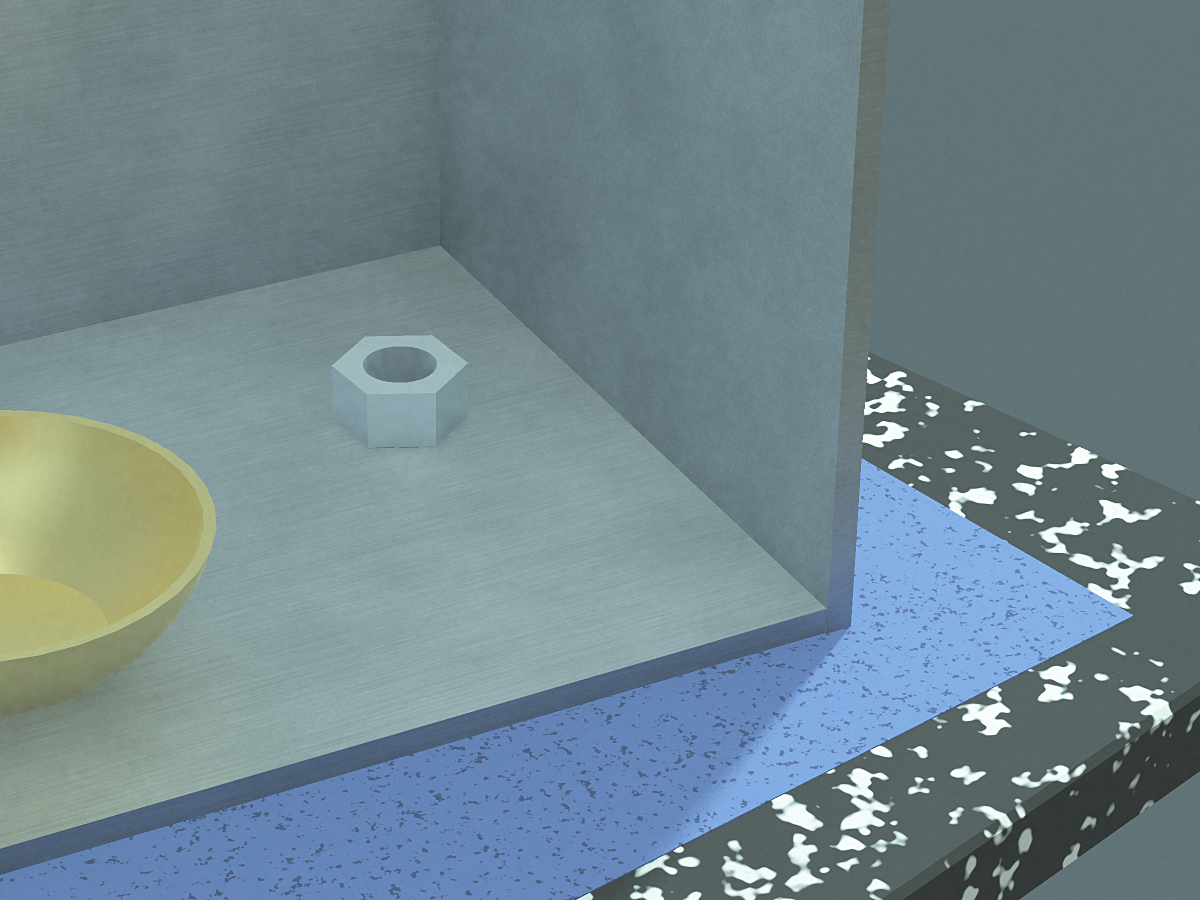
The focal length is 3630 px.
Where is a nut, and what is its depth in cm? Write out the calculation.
Position in the image: (400, 391)
Endpoints: (332, 391), (467, 391)
Size in pixels = 467 - 332 = 135 px
Physical size ≈ 3.7 cm
Distance = focal length * physical size / size in pixels = 3630 * 3.7 / 135 = 99.5 cm
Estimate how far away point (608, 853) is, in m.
0.840
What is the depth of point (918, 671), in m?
0.906
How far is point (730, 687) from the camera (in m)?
0.899
